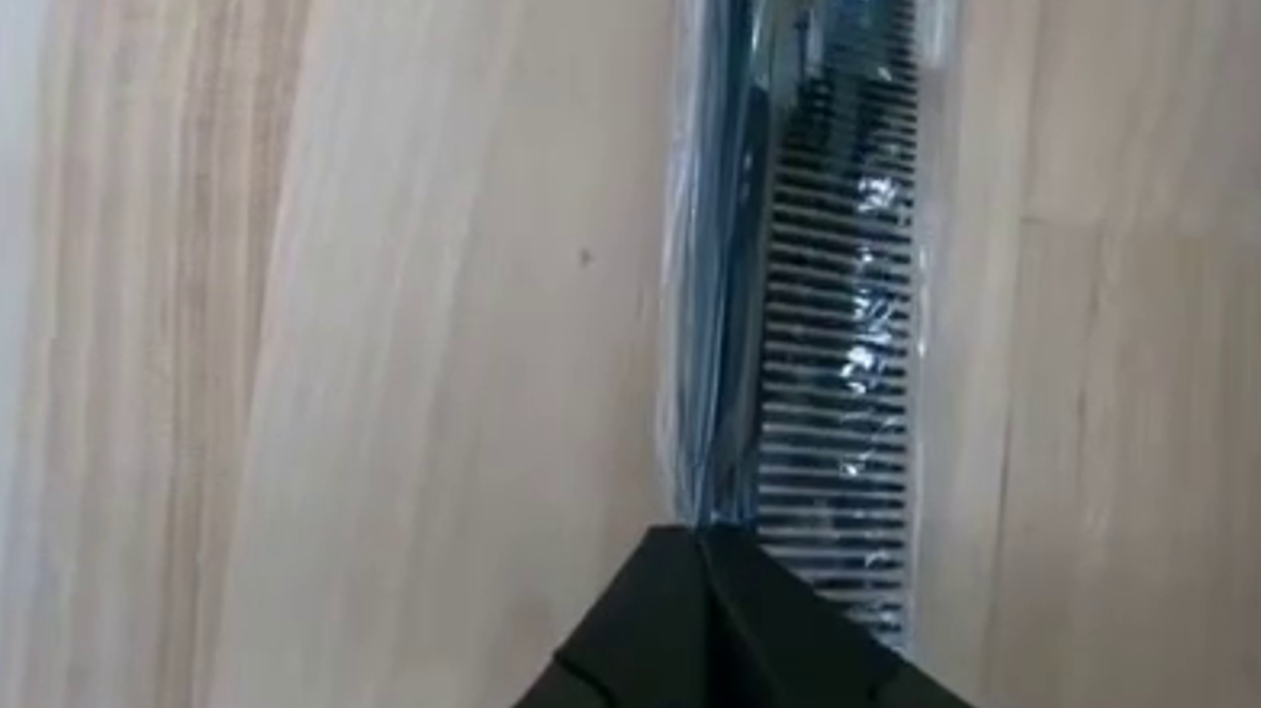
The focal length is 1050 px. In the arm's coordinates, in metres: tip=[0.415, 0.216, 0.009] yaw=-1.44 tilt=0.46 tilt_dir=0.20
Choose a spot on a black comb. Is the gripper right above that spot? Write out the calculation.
Black comb: pixel (818, 178)
Going straight down, the gripper lands at: (696, 569)
Offset right in the image ≈ 0.014 m
Offset up in the image ≈ 0.046 m
Image right, in the arm's axes = (cos(yaw), sin(yaw)) = (cos(-1.44), sin(-1.44)) = (0.130, -0.991)
Image up, in the arm's axes = (-sin(yaw), cos(yaw)) = (0.991, 0.130)
Move = offset right × image right + offset up × image up = 0.014 × (0.130, -0.991) + 0.046 × (0.991, 0.130) = (0.047, -0.008) m
Target = tip + move = (0.415, 0.216) + (0.047, -0.008) = (0.462, 0.208) m
Distance to move = √(0.047² + (-0.008)²) = 0.048 m
Lined up (within 0.02 m)? 0.048 ≥ 0.02, so no
